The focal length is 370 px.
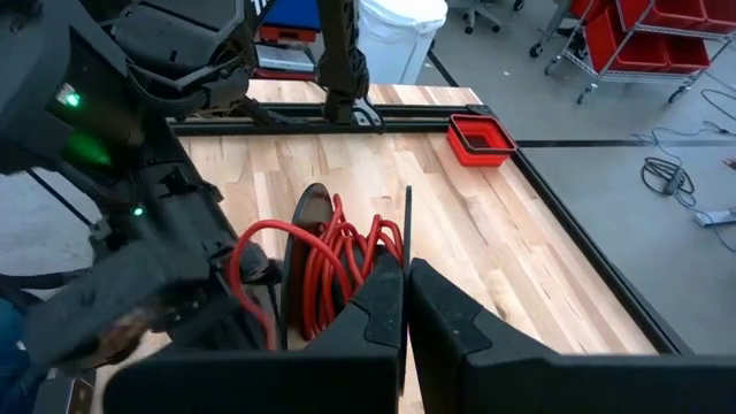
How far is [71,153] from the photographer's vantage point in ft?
0.547

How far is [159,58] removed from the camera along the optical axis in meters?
0.212

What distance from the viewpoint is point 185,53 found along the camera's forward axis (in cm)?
21.5

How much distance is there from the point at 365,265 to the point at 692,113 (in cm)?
429.0

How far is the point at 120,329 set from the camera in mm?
138

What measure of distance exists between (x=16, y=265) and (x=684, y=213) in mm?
3214

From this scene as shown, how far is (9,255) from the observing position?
1189 millimetres

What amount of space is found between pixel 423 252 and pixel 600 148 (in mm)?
2478

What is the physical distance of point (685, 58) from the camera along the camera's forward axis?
2965mm

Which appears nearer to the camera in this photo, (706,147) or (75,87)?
(75,87)

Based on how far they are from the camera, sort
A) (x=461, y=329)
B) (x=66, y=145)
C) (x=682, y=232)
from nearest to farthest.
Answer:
(x=461, y=329) → (x=66, y=145) → (x=682, y=232)

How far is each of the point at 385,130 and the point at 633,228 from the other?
1.918 meters

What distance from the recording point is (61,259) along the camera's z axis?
3.986 ft

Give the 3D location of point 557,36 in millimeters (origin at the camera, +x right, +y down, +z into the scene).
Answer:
(1750, -1614, 3448)

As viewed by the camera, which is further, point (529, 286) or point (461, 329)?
point (529, 286)

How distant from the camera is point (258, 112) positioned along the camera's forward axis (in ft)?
2.150

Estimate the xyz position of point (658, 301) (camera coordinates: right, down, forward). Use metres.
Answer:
(1.338, 0.432, 1.708)
